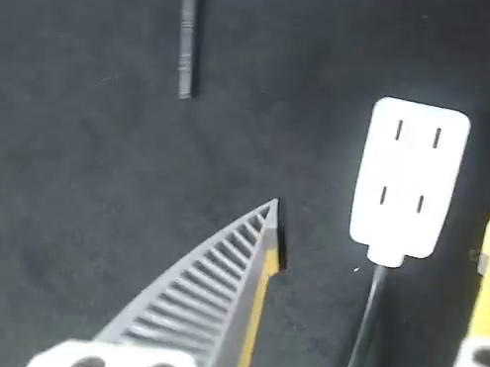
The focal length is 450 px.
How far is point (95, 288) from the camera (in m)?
0.186
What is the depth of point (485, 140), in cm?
15.8
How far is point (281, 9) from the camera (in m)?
0.168
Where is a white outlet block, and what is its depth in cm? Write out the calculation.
Position in the image: (417, 139)
Edge pixels: (385, 265), (425, 105)
Size in the image = √((425 − 385)² + (265 − 105)²) = 165 px
Actual size ≈ 5.5 cm
Distance = focal length × actual size / size in the image = 450 × 5.5 / 165 = 15.0 cm
